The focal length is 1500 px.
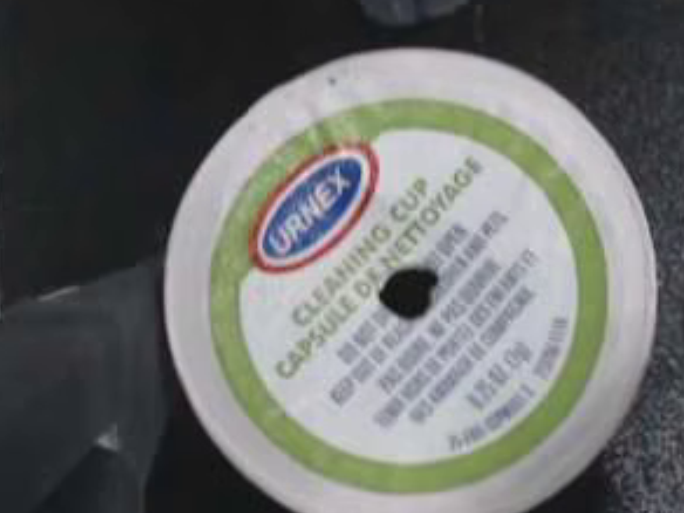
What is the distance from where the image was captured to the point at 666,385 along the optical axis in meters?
0.176

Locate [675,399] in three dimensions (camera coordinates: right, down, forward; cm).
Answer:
(3.9, 1.7, 17.6)

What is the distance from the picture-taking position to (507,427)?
151mm

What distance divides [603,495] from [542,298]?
34mm

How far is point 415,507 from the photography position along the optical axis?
0.150m

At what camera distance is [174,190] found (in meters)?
0.182

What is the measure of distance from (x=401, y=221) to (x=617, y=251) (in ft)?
0.073

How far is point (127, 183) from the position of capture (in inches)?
7.20

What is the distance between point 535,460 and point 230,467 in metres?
0.043

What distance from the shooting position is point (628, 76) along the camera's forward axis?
0.597 feet

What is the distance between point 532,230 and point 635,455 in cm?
3.7

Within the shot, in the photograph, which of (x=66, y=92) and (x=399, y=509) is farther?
(x=66, y=92)

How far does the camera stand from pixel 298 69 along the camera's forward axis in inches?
7.22

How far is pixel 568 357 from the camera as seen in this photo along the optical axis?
0.497ft

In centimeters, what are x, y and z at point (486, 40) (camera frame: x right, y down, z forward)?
(1.8, -2.7, 18.3)

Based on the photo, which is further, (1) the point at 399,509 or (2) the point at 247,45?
(2) the point at 247,45

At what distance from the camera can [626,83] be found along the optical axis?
0.597 feet

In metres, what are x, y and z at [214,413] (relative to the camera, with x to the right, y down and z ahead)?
(-0.013, 0.016, 0.152)
